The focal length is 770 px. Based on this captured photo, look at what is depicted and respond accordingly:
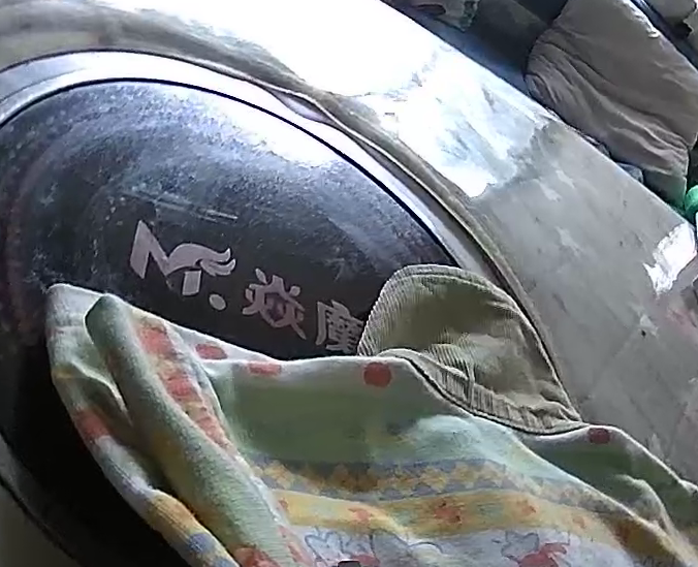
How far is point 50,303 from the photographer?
7.63 inches

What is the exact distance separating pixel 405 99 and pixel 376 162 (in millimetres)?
91

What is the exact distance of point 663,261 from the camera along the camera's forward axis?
0.562 meters

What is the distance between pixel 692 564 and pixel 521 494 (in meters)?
0.109

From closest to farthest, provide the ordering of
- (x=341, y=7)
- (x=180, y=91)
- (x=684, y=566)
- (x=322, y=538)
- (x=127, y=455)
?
(x=127, y=455) → (x=322, y=538) → (x=684, y=566) → (x=180, y=91) → (x=341, y=7)

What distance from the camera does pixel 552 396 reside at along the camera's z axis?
0.298 m

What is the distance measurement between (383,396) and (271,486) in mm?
53

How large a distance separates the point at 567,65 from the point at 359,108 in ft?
5.812

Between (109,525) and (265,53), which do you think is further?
(265,53)

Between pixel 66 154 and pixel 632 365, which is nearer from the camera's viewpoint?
pixel 66 154

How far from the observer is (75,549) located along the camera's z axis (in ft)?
0.514

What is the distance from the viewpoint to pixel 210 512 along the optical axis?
0.157 meters

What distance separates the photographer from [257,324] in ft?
0.797

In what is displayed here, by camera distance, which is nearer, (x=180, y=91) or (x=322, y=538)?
(x=322, y=538)

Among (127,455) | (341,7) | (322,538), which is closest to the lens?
(127,455)

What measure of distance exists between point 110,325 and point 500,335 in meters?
0.164

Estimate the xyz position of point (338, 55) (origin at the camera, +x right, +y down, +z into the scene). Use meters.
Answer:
(-0.005, -0.127, 0.415)

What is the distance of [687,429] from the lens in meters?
0.400

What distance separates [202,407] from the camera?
0.182m

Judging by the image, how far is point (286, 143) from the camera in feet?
1.057

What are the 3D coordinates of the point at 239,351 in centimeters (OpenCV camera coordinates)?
(-3.1, 1.9, 21.7)

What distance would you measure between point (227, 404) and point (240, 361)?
1.5 centimetres

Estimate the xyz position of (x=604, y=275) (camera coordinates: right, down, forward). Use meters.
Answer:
(0.157, -0.008, 0.455)
